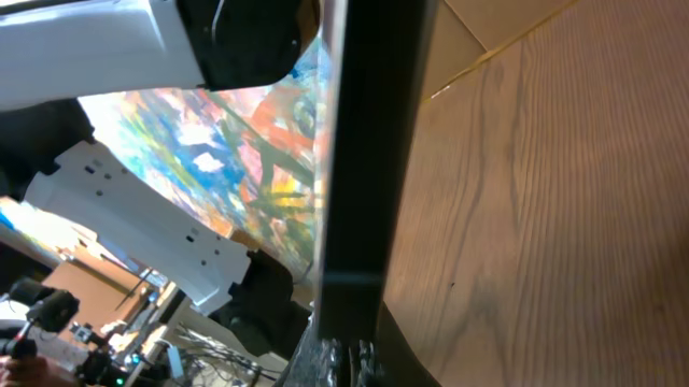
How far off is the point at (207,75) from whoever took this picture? Roughly 19.5 cm.
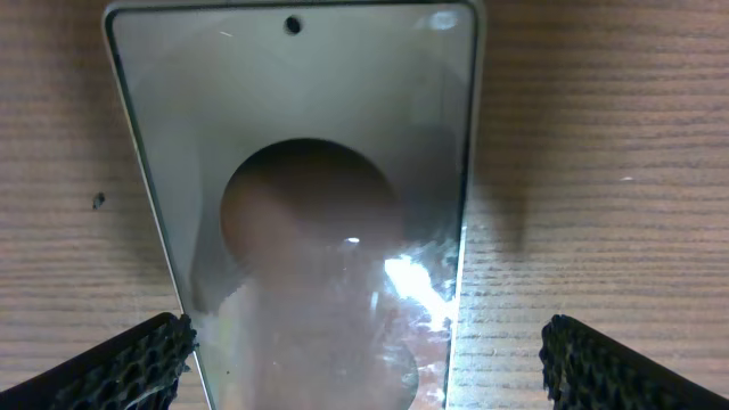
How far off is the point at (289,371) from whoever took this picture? Roughly 11.5 cm.
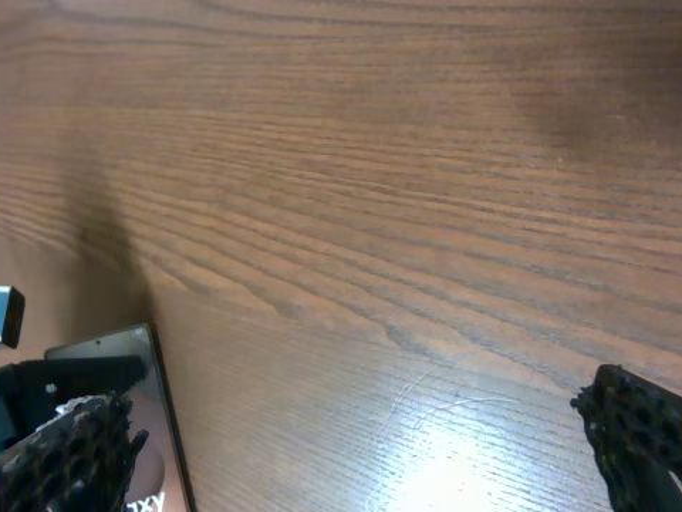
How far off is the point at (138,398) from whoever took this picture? Roughly 36.7 cm.
